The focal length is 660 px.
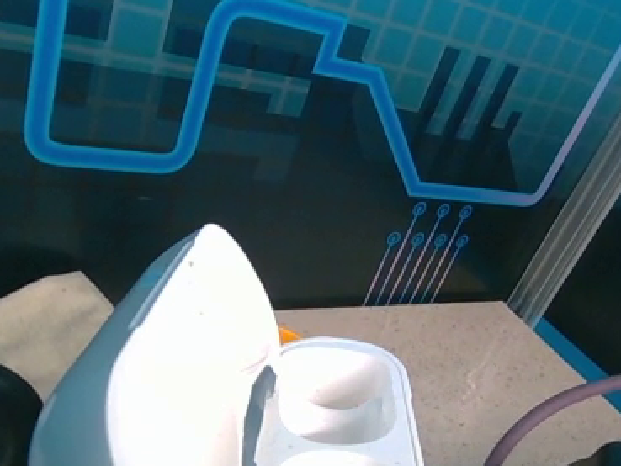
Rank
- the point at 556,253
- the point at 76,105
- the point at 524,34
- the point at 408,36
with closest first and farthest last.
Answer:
the point at 76,105
the point at 408,36
the point at 524,34
the point at 556,253

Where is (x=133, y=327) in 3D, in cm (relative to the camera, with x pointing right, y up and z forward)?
(-1.7, -0.9, 6.3)

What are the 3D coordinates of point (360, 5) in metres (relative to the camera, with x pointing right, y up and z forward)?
(0.042, 0.186, 0.549)

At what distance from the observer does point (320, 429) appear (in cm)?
8.4

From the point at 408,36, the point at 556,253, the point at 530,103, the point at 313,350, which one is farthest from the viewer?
the point at 556,253

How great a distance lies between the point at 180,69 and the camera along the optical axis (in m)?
0.503

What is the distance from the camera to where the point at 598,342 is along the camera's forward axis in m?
0.839

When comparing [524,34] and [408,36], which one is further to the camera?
[524,34]

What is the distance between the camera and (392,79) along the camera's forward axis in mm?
605

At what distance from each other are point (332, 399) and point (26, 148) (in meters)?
0.442

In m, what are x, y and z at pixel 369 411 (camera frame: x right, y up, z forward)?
(0.008, -0.024, 0.089)

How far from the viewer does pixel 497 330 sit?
809 millimetres

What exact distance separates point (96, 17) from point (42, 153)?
0.349 ft

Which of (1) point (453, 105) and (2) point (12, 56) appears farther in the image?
(1) point (453, 105)

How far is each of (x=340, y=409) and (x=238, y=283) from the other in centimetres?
2.4

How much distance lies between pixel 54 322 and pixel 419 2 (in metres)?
0.399

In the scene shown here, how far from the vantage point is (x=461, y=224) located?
0.770 metres

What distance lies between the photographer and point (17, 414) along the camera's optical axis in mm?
431

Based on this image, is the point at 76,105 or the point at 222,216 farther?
the point at 222,216

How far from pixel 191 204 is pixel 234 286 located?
489 mm

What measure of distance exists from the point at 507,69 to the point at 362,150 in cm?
17.5

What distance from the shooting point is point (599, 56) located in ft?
2.376

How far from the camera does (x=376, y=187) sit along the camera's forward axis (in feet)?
2.196
